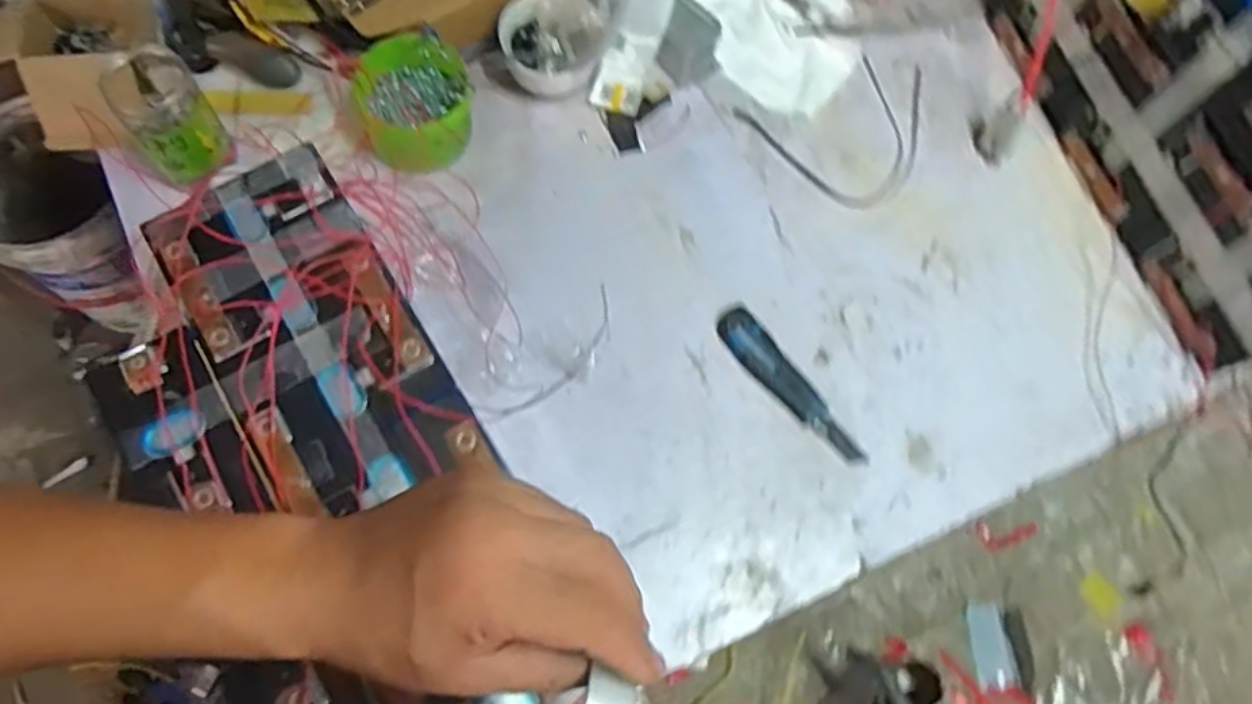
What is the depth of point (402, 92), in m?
0.81
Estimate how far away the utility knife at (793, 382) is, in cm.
79.3
